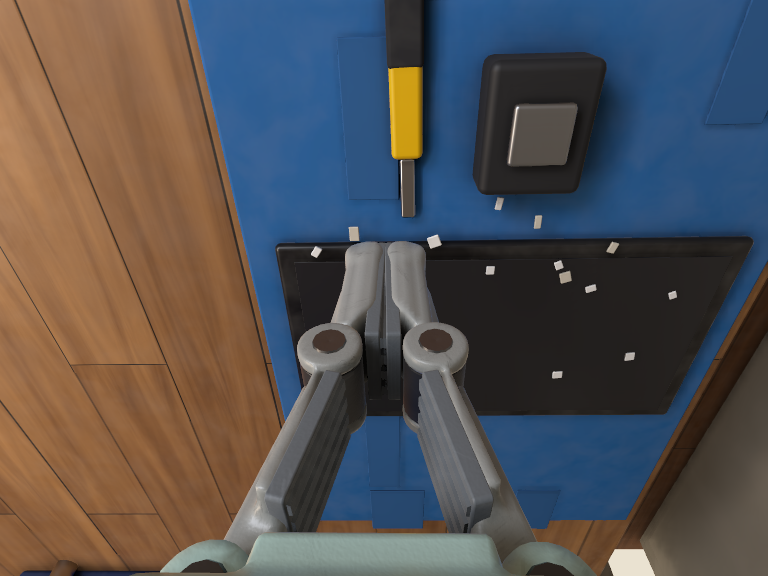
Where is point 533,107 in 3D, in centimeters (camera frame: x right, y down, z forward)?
(11.6, -14.1, 34.5)

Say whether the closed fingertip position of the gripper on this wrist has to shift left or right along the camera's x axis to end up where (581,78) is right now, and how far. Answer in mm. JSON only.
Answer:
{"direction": "right", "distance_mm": 151}

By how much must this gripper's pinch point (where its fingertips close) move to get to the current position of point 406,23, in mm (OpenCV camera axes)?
(17, -206, 204)

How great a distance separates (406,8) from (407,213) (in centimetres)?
17.1

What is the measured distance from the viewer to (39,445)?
685 millimetres

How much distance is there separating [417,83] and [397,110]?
1.05 inches

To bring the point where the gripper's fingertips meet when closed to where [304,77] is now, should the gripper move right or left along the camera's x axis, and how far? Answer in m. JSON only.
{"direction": "left", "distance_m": 0.068}

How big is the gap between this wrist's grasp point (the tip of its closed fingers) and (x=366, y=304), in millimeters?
24

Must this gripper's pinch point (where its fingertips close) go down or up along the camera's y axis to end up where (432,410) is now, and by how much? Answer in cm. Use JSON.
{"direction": "down", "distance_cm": 2.1}

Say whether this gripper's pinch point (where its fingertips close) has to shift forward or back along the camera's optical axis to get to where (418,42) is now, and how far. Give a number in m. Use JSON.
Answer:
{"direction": "forward", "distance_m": 0.211}

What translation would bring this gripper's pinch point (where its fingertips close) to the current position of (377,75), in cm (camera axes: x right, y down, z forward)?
(-0.6, -18.1, 23.5)

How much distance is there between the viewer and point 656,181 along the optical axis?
42.4 cm

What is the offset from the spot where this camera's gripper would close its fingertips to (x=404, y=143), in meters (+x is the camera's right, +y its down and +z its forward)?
(0.018, -0.131, 0.257)

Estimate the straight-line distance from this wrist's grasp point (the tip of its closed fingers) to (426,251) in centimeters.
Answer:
32.5

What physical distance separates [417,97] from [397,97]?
1.7cm

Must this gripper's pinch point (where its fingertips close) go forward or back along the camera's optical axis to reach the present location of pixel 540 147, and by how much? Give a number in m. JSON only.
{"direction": "forward", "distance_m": 0.226}

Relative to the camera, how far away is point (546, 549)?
0.06 meters

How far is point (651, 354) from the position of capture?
0.53 m

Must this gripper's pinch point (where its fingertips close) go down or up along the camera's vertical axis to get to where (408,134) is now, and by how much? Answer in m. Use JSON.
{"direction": "up", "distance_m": 0.138}

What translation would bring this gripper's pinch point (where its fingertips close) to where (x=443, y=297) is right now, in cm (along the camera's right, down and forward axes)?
(6.5, 0.7, 34.9)
